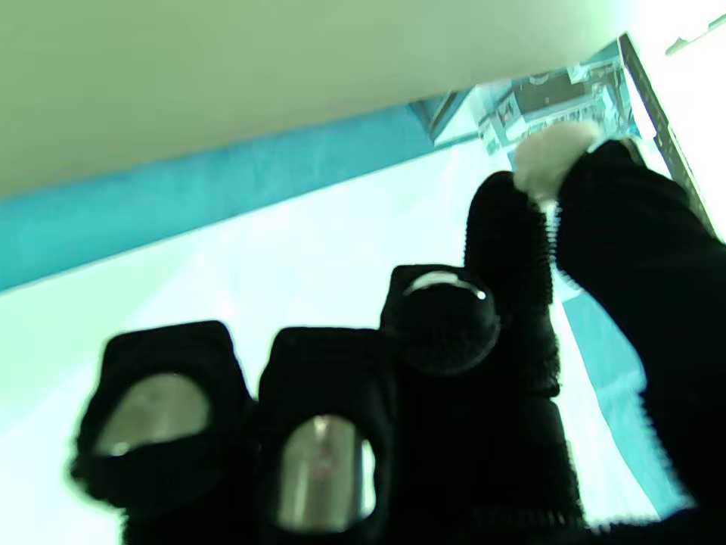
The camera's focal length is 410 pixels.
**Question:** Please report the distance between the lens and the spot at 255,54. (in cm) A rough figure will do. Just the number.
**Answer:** 33

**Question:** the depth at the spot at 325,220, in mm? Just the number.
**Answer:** 576

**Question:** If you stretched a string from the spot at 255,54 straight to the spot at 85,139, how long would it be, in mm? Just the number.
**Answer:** 153

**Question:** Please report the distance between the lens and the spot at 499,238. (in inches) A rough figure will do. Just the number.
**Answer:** 4

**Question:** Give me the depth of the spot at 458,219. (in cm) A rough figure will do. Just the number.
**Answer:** 69

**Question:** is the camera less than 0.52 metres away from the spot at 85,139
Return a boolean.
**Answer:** True

